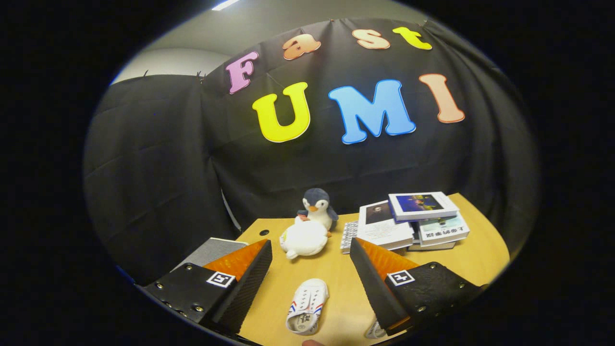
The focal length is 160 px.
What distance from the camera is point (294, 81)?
0.651 m

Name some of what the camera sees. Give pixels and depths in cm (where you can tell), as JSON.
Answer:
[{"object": "soft plush penguin", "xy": [317, 207], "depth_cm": 57.6}, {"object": "round white plush toy", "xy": [304, 239], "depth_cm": 49.6}, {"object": "small white canvas shoe", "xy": [306, 305]}]

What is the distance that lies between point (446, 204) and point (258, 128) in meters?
0.960

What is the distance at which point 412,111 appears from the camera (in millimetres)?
518

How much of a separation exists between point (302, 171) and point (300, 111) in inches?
13.57

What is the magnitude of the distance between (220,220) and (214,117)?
880 millimetres

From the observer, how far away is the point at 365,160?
26.38 inches

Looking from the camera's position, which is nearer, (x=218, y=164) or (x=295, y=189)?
(x=295, y=189)

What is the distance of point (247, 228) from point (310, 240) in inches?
33.66

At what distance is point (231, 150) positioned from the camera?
36.48 inches

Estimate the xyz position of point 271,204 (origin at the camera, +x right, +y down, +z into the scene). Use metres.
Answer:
(-0.252, 0.179, 0.944)

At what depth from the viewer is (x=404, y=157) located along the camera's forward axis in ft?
1.975

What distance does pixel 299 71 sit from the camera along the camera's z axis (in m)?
0.623

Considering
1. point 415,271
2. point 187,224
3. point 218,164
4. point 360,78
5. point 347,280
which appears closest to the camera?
point 415,271

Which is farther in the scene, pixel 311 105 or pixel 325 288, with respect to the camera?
pixel 311 105

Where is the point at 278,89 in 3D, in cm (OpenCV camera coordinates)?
(-17.9, -54.6, 69.1)

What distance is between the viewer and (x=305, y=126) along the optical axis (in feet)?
2.326

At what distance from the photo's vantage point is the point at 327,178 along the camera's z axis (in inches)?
30.03
